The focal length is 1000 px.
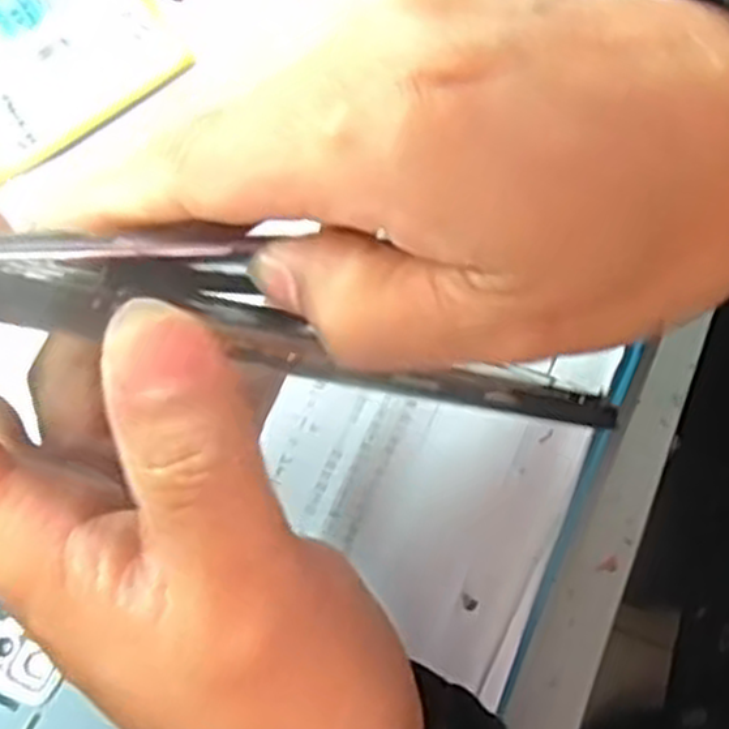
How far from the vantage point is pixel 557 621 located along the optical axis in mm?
305

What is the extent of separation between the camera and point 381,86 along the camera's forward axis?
161 millimetres

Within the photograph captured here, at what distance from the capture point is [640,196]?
0.536ft

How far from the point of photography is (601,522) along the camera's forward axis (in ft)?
1.020

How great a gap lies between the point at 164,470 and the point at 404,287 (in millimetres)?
50

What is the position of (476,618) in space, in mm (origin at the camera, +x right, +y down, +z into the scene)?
(34, 73, 304)

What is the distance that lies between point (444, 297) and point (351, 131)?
3.4cm

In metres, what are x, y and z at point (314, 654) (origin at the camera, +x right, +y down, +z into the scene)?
(-0.007, 0.049, 0.187)

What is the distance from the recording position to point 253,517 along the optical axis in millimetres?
179

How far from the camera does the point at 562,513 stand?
312 mm

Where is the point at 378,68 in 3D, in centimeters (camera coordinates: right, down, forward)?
(0.3, -4.9, 16.3)

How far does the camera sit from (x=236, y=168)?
17.3 cm

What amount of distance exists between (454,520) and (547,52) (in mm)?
179

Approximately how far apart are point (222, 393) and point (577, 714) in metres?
0.170

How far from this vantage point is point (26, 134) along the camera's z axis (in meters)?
0.347

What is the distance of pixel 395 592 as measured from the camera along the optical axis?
0.307 metres

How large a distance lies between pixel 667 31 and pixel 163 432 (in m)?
0.115
